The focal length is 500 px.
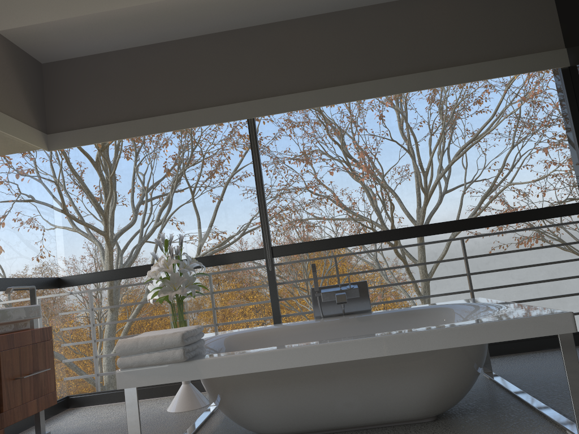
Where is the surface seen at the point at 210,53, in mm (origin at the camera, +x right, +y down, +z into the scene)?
(-685, -1373, 4355)

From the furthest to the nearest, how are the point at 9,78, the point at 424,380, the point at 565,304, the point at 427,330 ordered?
the point at 565,304 > the point at 9,78 > the point at 424,380 > the point at 427,330

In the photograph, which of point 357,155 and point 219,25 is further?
point 357,155

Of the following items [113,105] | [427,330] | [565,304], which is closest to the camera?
[427,330]

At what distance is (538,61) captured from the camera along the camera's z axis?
4.07m

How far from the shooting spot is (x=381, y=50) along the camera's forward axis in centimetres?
422

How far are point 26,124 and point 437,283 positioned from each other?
14.2 ft

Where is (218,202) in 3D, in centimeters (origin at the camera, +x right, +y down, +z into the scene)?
(-222, -31, 1571)

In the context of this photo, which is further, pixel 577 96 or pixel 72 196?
pixel 72 196

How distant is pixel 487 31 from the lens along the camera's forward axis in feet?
13.6

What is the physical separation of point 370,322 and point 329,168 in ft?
10.2

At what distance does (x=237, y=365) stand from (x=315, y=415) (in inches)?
21.5

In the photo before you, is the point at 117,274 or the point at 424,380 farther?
the point at 117,274

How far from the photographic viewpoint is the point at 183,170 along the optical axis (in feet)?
52.7

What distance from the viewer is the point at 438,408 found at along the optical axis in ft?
7.99

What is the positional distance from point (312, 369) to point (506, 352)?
222cm

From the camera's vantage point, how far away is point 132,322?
53.1 ft

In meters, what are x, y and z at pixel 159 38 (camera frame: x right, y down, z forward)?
(-1.12, -1.50, 4.34)

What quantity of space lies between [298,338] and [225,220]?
308 centimetres

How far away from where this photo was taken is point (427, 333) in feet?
6.87

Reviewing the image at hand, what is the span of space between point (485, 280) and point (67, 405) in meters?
4.35

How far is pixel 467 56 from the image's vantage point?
414 centimetres

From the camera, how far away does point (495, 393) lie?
2.84m
